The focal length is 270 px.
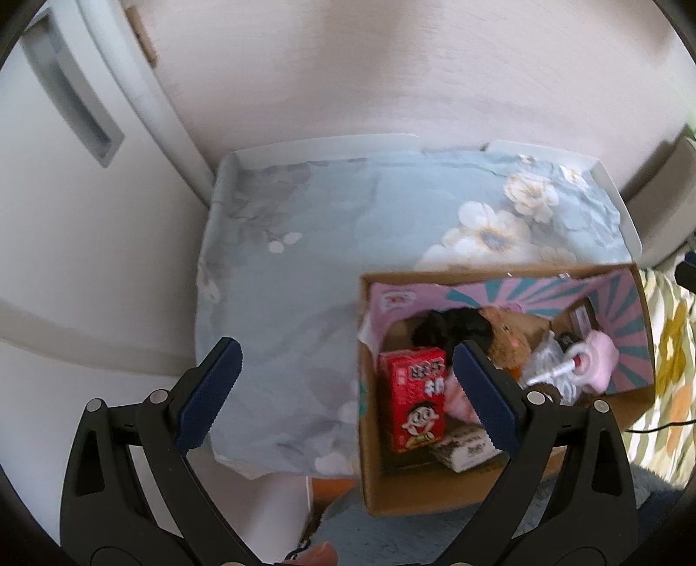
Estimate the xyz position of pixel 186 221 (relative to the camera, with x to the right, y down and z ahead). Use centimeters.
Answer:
(-23.3, -8.6, 33.5)

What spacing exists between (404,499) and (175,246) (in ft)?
1.324

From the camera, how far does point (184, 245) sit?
33.2 centimetres

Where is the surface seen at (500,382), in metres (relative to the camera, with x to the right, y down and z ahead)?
(0.052, 0.034, 0.075)

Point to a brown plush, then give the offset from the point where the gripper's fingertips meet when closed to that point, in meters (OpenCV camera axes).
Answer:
(507,340), offset (0.150, 0.021, 0.082)

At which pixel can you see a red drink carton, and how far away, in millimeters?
(418, 401), 205 millimeters

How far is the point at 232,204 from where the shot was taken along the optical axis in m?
0.353

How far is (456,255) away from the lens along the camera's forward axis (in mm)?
305

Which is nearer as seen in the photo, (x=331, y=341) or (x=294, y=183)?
(x=331, y=341)

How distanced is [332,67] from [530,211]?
13.30 inches

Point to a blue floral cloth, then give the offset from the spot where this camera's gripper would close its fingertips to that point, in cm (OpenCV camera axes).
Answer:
(305,261), offset (-4.9, -5.7, 18.7)

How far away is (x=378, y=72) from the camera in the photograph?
0.245m

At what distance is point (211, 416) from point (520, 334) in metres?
0.260

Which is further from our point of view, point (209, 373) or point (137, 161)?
point (137, 161)

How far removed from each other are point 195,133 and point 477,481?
54.3 cm

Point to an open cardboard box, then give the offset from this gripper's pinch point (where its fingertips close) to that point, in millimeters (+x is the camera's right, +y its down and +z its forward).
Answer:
(370,444), offset (18, 84, 37)

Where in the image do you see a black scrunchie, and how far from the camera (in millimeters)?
(453, 325), 233 millimeters

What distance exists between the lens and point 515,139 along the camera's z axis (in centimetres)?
32.5

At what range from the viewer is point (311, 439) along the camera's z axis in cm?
24.0

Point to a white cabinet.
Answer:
[65, 174]

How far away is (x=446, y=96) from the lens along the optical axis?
0.272m

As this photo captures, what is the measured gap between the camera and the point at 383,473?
217 millimetres
